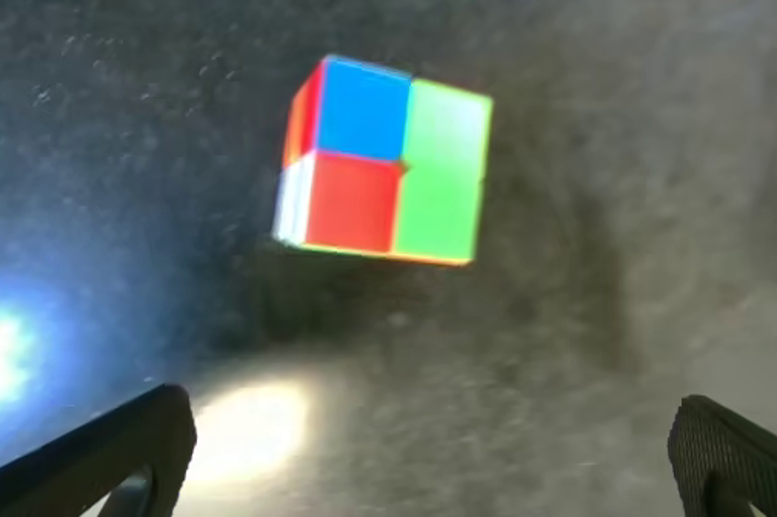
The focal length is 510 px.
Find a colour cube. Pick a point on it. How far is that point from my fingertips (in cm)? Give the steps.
Where the fingertips would meet: pixel (434, 399), depth ≈ 9.9 cm
Colour cube: pixel (390, 130), depth ≈ 13.5 cm
Ahead = object depth − fingertip depth = 13.5 − 9.9 = 3.6 cm
Right of the fingertips ≈ -1.2 cm
Down from the fingertips ≈ -6.1 cm
Distance = √(ahead² + right² + down²) = √(3.6² + (-1.2)² + (-6.1)²) = 7.2 cm
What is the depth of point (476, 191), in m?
0.14
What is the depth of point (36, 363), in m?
0.14
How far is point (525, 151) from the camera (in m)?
0.21
